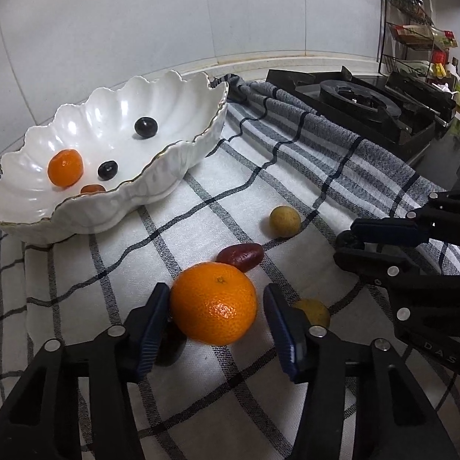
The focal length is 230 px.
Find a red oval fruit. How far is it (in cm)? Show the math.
Pixel: (240, 257)
Opposite edges: (225, 248), (261, 262)
Apparent size = sqrt((261 - 225)^2 + (262 - 248)^2) = 39 px
Actual size ≈ 2.5 cm
Distance = focal length * actual size / apparent size = 230 * 2.5 / 39 = 14.7 cm
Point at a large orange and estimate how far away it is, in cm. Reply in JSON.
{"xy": [213, 303], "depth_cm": 10.0}
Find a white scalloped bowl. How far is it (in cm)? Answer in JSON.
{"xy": [100, 215], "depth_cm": 13.0}
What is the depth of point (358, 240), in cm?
13.6
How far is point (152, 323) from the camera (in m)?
0.08
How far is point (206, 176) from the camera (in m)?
0.21
